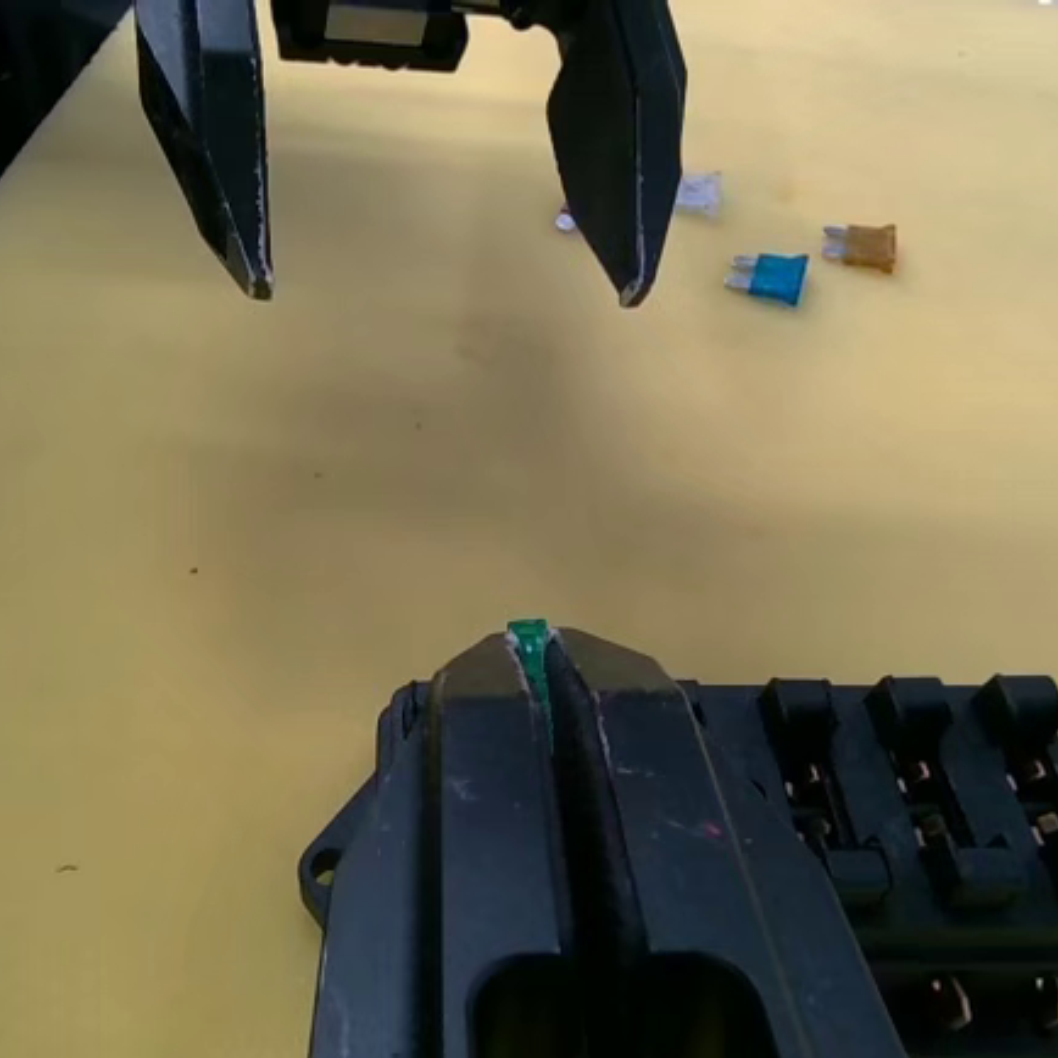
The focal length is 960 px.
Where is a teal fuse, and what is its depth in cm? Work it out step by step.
Pixel: (773, 279)
Edges: (733, 267), (802, 282)
Size in the image = √((802 - 733)² + (282 - 267)²) = 71 px
Real size ≈ 1.9 cm
Distance from the camera = focal length × real size / size in the image = 960 × 1.9 / 71 = 25.7 cm
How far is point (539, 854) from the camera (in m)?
0.063
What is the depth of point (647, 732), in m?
0.073
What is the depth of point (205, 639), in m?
0.165
